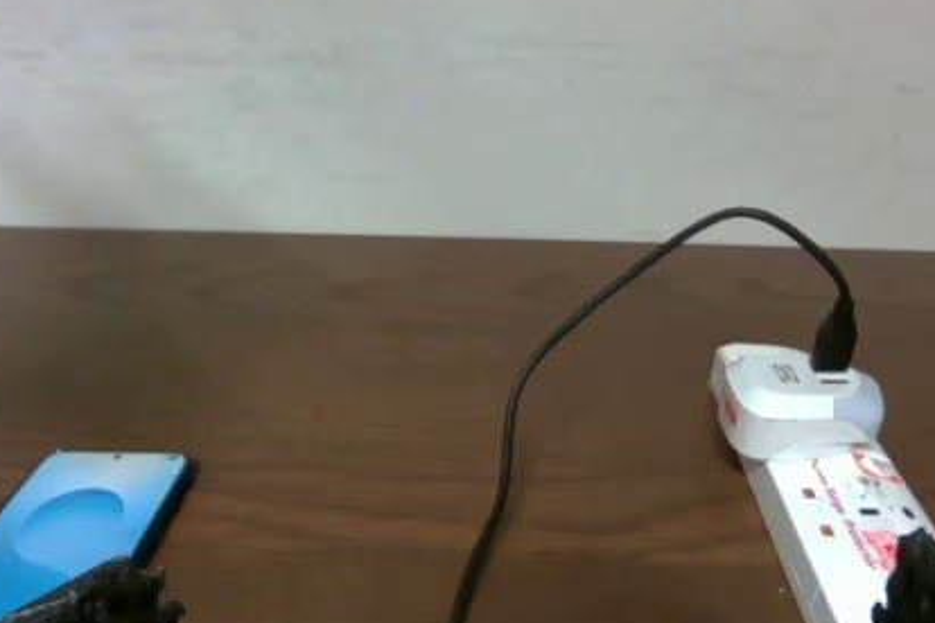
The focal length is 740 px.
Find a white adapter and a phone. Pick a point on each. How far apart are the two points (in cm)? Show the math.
White adapter: pixel (802, 416), depth ≈ 32.6 cm
Phone: pixel (89, 513), depth ≈ 32.4 cm
Difference across the image ≈ 32.1 cm
Depth difference = 32.6 - 32.4 = 0.2 cm
Total distance = √(difference across the image² + depth difference²) = √(32.1² + 0.2²) = 32.1 cm
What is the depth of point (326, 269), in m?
0.56
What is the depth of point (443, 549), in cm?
32.2
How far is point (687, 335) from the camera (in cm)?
48.0
